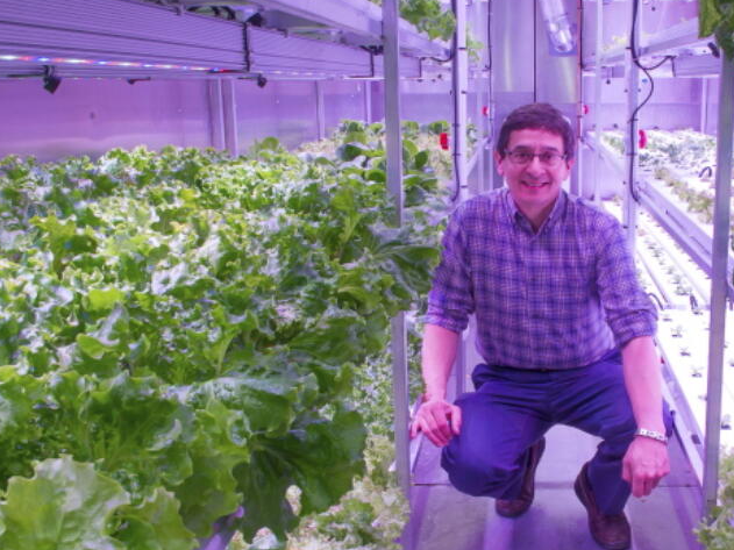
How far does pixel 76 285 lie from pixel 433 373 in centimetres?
202

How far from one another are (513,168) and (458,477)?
45.7 inches

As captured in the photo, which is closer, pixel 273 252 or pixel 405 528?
pixel 273 252

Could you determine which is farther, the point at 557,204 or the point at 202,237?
the point at 557,204

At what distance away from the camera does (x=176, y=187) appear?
337cm

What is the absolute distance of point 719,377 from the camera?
2.72m

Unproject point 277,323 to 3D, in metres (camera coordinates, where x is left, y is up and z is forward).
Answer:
(0.15, -0.08, 1.66)

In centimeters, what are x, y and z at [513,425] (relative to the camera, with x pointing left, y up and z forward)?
(-55, -56, 357)

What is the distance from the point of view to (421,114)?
13.0m

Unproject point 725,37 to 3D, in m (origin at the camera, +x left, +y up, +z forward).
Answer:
(-0.83, 0.55, 2.17)

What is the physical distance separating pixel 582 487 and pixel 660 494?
63cm

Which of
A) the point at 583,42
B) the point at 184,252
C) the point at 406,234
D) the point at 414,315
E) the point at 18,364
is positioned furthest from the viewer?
the point at 583,42

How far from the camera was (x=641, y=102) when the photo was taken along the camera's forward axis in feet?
16.6

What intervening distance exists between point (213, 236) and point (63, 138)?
3787mm

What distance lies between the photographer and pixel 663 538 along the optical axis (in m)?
3.96

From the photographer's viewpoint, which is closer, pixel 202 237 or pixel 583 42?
pixel 202 237

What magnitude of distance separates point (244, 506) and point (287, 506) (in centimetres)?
10

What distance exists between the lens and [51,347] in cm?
119

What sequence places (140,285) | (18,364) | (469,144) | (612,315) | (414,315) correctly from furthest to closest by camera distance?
(469,144) > (414,315) > (612,315) > (140,285) > (18,364)

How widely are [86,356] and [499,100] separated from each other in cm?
1143

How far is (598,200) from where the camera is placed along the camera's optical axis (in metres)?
10.7

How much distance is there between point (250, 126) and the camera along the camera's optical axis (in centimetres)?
802

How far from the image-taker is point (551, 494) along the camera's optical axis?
4.44 metres
